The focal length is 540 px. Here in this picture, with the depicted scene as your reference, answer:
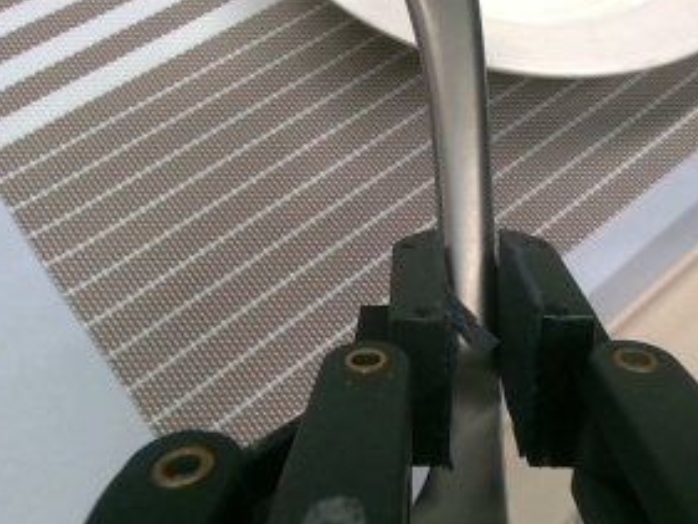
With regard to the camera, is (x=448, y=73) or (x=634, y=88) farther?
(x=634, y=88)

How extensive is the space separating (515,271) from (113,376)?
14.1 centimetres

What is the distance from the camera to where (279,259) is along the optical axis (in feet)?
0.61

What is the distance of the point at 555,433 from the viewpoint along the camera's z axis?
0.07 meters

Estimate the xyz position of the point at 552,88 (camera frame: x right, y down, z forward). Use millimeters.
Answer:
(81, -69, 207)

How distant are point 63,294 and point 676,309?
0.669 ft

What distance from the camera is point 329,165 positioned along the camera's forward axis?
0.652 feet

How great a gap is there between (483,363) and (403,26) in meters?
0.13

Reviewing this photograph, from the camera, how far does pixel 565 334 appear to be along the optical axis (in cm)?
6.9

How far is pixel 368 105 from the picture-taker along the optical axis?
0.21 meters

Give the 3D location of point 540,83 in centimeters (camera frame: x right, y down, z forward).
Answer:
(7.6, -7.1, 20.7)

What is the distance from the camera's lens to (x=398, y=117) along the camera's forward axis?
0.20m

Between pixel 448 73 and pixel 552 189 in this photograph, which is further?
pixel 552 189

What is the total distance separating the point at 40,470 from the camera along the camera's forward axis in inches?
6.63

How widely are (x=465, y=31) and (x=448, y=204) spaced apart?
33 mm

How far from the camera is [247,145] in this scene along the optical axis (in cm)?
20.3

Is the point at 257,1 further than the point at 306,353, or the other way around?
the point at 257,1
